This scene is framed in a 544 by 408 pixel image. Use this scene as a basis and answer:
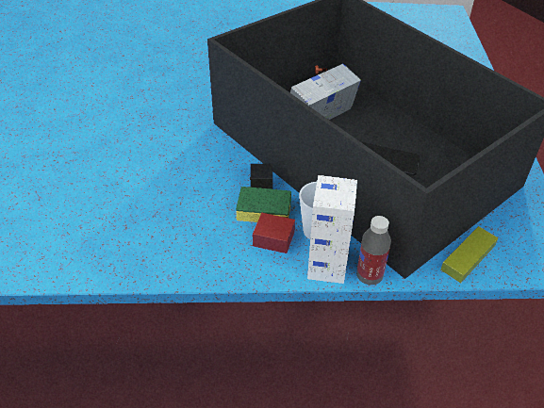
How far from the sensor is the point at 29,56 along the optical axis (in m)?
1.608

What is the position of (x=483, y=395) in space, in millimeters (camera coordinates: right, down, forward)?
(661, 601, 1825)

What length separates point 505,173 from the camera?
1.143 meters

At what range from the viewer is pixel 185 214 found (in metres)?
1.209

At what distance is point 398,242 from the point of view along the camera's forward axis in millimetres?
1057

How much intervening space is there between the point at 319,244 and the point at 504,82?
1.745 ft

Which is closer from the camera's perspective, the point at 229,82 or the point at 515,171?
the point at 515,171

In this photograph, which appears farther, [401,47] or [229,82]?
[401,47]

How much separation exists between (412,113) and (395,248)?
1.596ft

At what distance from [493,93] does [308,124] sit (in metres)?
0.418

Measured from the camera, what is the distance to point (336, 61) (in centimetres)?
156.9

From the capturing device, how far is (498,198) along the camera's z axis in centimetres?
119.9

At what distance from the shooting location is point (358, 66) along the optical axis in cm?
151.2

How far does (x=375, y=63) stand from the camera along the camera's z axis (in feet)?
4.785

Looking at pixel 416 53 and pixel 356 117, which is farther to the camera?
pixel 356 117

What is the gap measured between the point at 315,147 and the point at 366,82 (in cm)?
46.7

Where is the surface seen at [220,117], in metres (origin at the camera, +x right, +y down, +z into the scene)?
(-0.117, -0.198, 1.379)
